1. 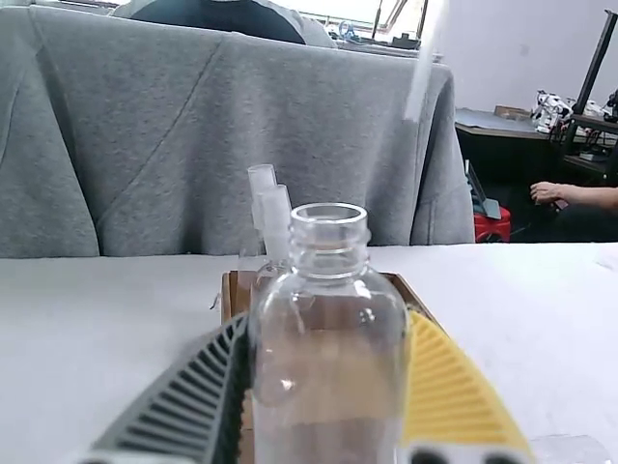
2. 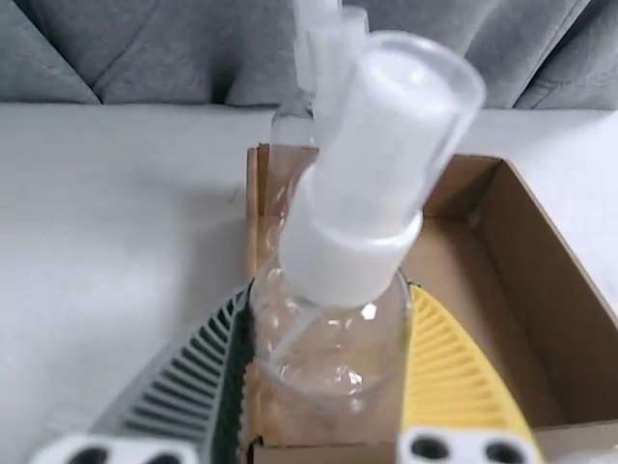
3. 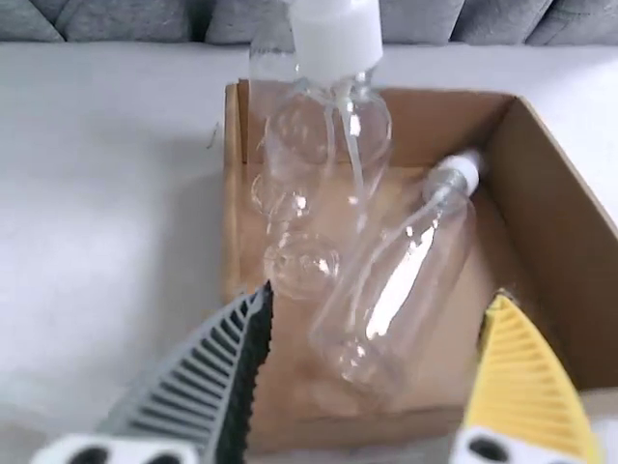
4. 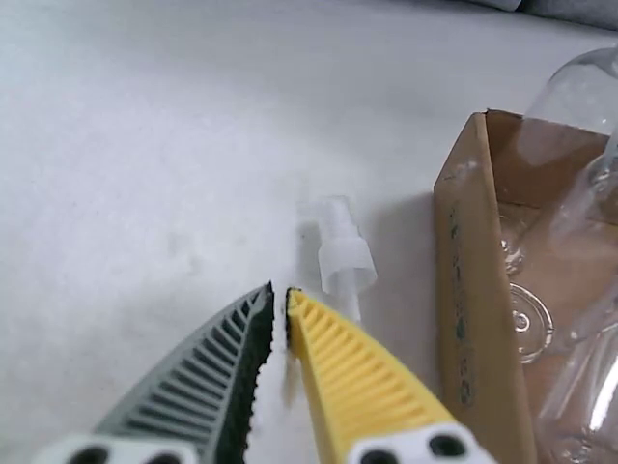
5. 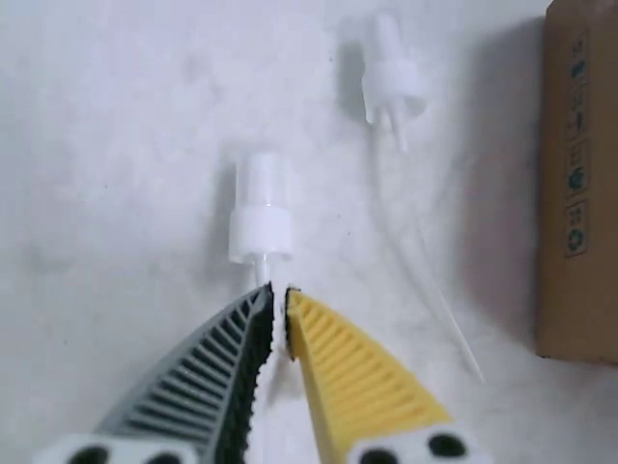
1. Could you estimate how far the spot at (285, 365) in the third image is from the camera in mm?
176 mm from the camera.
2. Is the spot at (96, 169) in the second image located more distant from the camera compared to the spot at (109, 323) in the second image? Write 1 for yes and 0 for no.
1
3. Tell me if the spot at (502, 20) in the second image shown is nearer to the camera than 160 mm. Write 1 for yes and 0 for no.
0
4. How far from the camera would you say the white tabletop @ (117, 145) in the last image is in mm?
It's 169 mm away.
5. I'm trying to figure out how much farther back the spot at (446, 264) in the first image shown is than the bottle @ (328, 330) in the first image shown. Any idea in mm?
Close to 405 mm.
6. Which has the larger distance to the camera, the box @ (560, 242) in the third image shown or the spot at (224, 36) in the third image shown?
The farther one is the spot at (224, 36) in the third image shown.
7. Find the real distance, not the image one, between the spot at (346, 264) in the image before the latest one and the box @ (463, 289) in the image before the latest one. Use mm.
Straight line: 51 mm.
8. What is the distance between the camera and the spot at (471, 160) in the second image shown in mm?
Roughly 262 mm from the viewpoint.
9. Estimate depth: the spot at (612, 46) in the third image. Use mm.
Approximately 434 mm.
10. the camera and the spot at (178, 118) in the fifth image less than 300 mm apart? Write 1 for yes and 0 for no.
1
